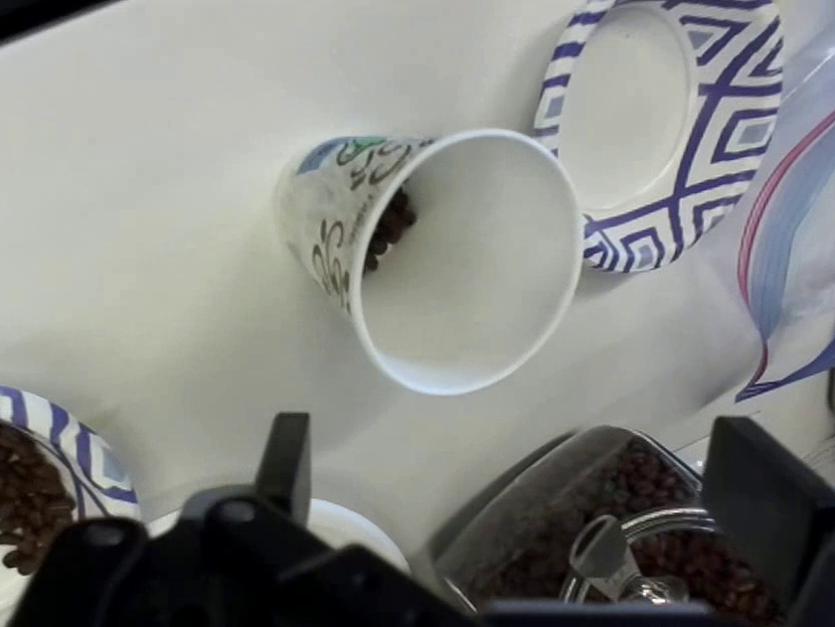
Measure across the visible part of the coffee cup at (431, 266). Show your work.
Physical span ~ 8.6 cm
Endpoints: (424, 138), (438, 395)
Span in pixels = sqrt((438 - 424)**2 + (395 - 138)**2) = 257 px
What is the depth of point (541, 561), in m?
0.358
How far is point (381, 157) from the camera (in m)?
0.238
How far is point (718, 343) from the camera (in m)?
0.486
